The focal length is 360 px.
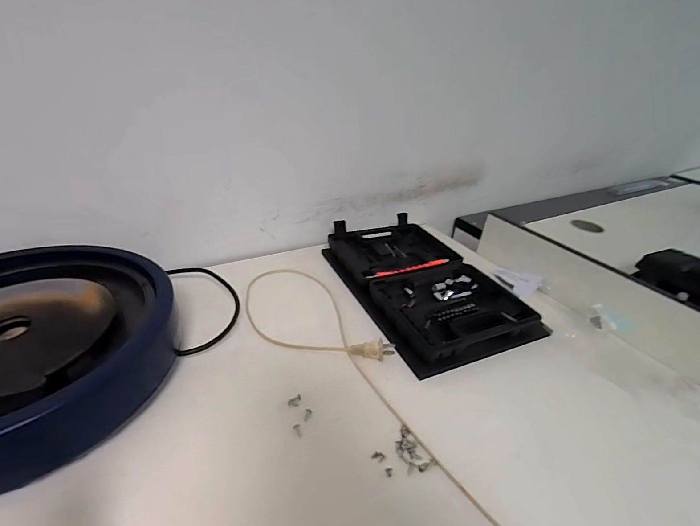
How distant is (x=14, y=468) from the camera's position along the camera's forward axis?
0.927 ft

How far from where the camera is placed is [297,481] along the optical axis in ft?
1.094

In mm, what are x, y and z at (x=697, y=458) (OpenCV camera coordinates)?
(432, 242, 442)

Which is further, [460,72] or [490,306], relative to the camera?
[460,72]

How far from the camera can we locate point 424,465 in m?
0.349

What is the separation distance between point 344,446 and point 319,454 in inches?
1.02

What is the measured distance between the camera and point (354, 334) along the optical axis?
19.56 inches

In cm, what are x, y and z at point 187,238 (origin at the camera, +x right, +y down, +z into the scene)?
(-27.2, -4.1, 59.8)

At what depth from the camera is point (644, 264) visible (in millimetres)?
636

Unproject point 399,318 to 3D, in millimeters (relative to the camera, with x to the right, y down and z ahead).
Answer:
(68, 76, 491)

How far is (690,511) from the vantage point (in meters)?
0.454

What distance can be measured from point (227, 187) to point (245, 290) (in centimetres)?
19.4

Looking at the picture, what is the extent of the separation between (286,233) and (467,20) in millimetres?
817

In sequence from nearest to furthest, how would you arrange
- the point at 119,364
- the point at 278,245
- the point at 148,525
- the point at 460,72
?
the point at 148,525, the point at 119,364, the point at 278,245, the point at 460,72

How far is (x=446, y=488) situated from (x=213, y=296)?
0.409 m

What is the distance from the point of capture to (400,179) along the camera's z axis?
77.9cm

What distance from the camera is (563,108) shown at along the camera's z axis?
927mm

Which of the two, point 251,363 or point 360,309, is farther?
point 360,309

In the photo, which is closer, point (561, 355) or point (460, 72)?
point (561, 355)

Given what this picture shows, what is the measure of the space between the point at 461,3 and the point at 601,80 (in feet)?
1.386

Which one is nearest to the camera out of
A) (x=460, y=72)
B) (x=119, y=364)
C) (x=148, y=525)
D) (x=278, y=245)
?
(x=148, y=525)

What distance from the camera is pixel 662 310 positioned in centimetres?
51.7

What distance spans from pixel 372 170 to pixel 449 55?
557 mm
